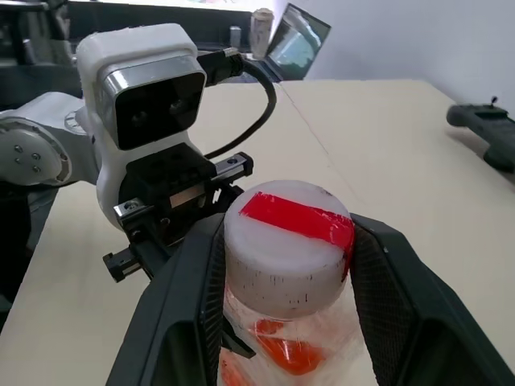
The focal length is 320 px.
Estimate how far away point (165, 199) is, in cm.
15.6
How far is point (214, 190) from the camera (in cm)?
17.9
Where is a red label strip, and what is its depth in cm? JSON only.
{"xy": [315, 223], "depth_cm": 8.7}
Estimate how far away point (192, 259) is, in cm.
7.3
